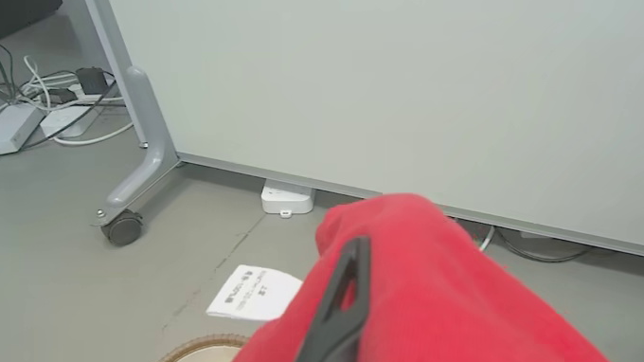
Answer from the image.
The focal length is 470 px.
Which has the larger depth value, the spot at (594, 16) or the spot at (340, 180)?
spot at (340, 180)
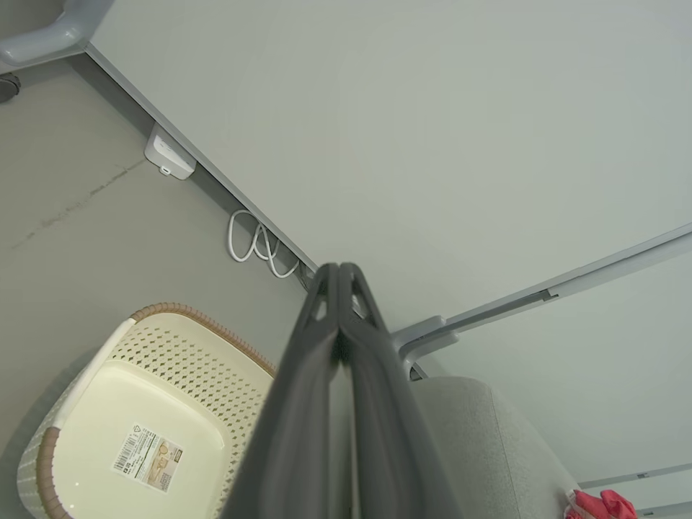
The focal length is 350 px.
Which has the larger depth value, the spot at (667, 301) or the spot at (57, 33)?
spot at (667, 301)
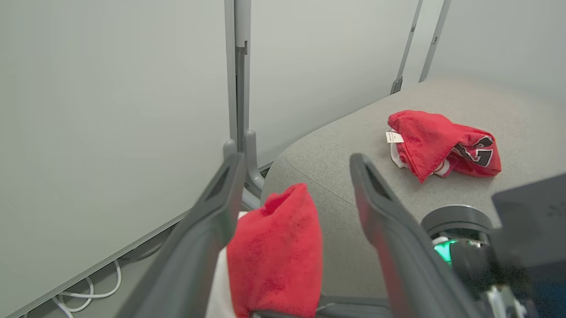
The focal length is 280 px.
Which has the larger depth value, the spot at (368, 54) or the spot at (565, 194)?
spot at (368, 54)
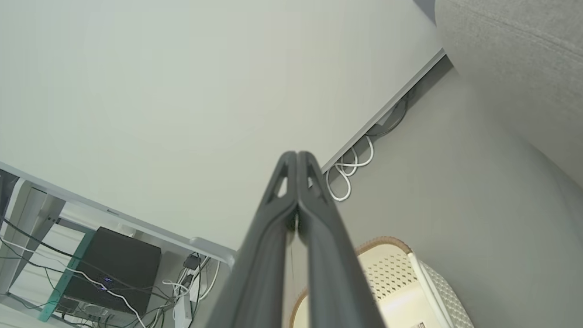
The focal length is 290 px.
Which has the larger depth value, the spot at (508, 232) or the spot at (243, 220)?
spot at (243, 220)
